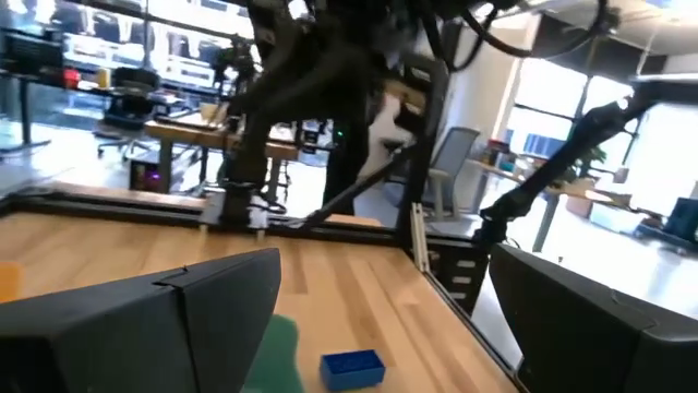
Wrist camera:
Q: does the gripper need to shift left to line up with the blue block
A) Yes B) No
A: A) Yes
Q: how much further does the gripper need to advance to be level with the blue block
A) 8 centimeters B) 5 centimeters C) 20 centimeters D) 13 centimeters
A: C) 20 centimeters
